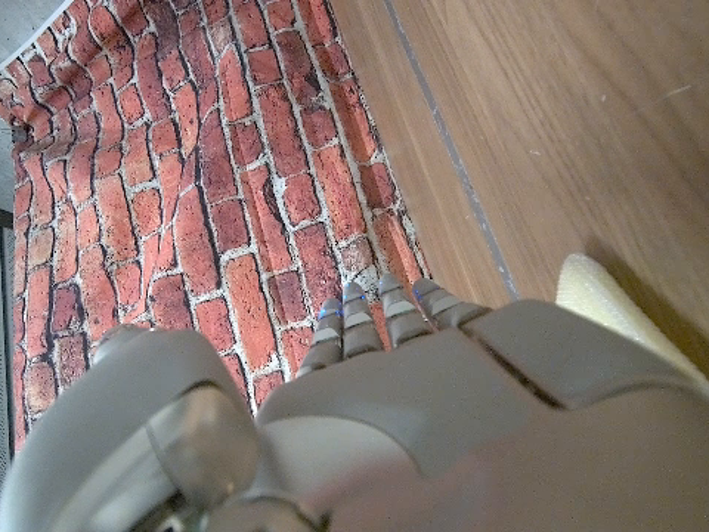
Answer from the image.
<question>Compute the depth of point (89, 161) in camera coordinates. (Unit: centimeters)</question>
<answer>66.7</answer>
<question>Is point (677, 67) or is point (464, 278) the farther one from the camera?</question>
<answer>point (464, 278)</answer>
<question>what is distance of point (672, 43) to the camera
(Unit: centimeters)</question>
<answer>12.7</answer>
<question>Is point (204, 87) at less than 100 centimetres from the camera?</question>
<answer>Yep</answer>
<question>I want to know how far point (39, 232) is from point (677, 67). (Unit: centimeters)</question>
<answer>97.3</answer>
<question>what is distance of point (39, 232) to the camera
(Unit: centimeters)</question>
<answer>65.1</answer>
